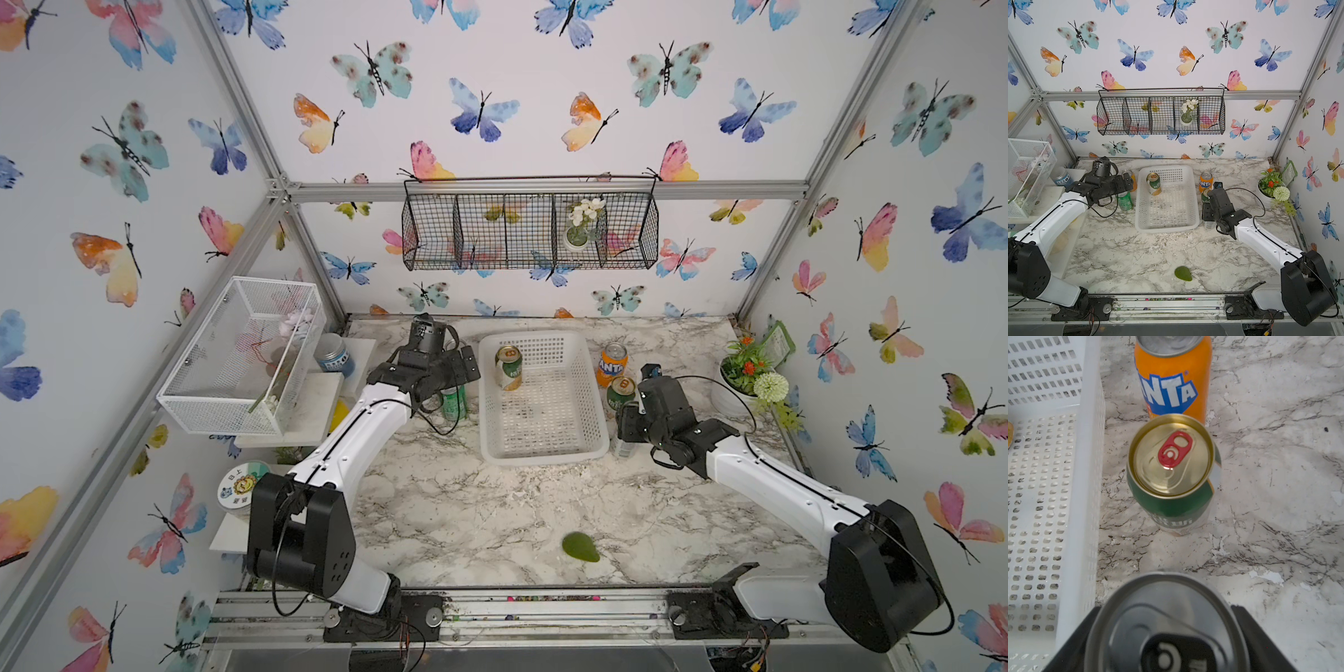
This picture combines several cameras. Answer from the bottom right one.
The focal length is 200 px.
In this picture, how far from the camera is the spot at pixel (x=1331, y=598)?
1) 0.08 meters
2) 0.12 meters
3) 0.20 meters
3
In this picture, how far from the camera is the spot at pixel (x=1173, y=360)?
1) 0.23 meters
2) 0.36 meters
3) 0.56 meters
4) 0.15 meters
4
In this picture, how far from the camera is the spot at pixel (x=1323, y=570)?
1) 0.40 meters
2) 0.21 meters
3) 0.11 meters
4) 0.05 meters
2
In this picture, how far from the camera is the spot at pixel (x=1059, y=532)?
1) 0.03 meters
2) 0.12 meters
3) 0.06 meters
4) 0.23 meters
4
